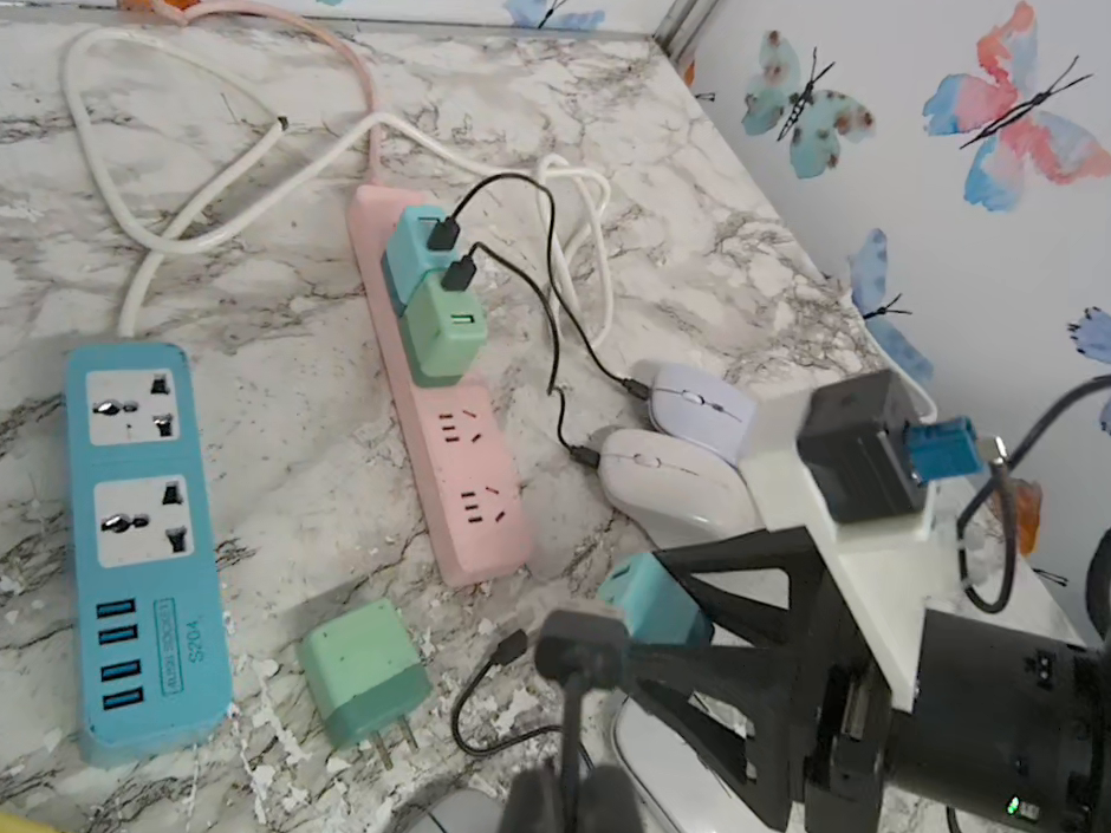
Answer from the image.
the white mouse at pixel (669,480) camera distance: 0.480 meters
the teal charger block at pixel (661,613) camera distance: 0.314 meters
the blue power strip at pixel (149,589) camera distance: 0.307 meters
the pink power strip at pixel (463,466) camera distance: 0.410 meters
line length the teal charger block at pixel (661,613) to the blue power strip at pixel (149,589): 0.199 meters
